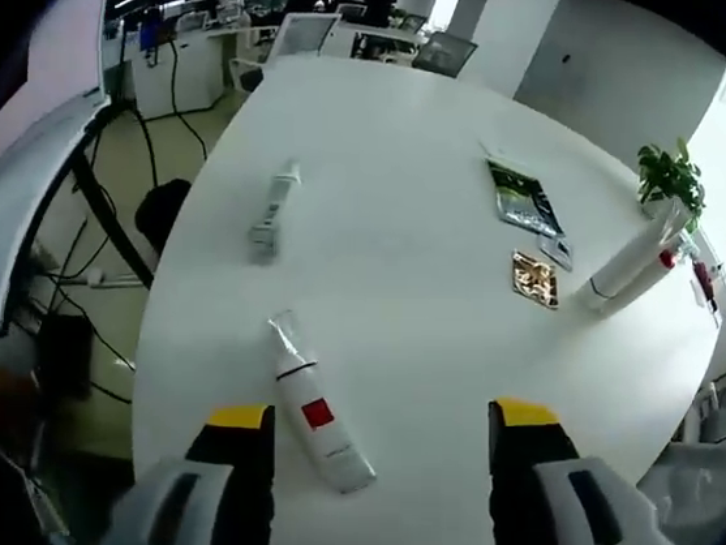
(1) Give me the depth of the surface at (257, 230). [centimetres] No need to be exact. Number only.
Solution: 21
(2) How far away from the viewer does the surface at (499, 290) sit? [centimetres] No need to be exact. Number only.
Solution: 25
(3) camera to the surface at (257, 245) distance pls
[centimetres] No need to be exact. Number only.
Solution: 24
(4) how far apart the surface at (452, 64) and the surface at (314, 436)
[centimetres] No need to be exact. Number only.
Solution: 220
